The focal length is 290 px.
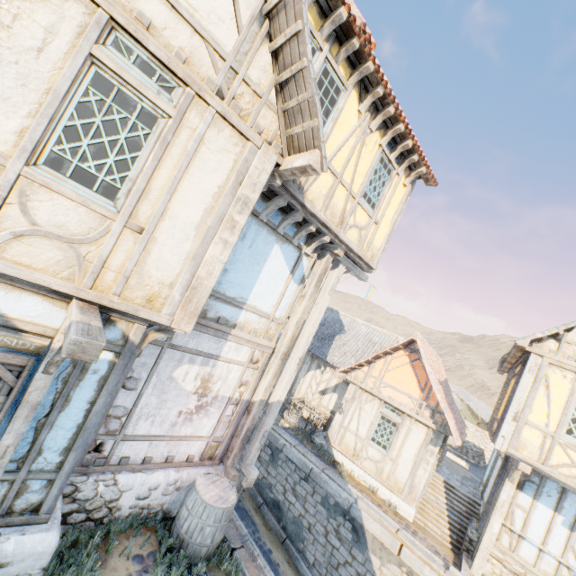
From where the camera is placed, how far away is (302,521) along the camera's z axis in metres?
10.6

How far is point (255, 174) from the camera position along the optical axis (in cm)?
432

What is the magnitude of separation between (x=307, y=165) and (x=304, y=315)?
3.88m

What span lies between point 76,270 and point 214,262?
1.65 meters

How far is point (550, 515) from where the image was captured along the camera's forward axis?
8.95 m

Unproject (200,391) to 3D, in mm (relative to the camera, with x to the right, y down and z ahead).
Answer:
(-1827, 2164, 5996)

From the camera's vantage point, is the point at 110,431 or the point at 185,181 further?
the point at 110,431

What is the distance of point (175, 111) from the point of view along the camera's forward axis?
139 inches

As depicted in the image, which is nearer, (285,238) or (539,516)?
(285,238)

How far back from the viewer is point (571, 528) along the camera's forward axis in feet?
28.4

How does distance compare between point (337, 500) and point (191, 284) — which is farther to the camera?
point (337, 500)

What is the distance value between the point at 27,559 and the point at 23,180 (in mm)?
4536

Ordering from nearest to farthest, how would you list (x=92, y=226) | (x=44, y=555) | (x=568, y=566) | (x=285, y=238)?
(x=92, y=226)
(x=44, y=555)
(x=285, y=238)
(x=568, y=566)

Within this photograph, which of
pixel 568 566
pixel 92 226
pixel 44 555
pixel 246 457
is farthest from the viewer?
pixel 568 566

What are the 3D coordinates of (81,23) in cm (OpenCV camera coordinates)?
(-209, -267, 291)

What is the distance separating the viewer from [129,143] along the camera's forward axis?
3.35 metres

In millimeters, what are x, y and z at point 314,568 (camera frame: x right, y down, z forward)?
(918, 9689, 9953)

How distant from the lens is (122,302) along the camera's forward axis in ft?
11.9

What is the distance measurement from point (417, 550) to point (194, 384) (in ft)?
28.7

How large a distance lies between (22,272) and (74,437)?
2319 millimetres

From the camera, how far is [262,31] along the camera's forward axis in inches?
162

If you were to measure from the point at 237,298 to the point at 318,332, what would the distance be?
1286cm

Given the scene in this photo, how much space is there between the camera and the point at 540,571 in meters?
8.70
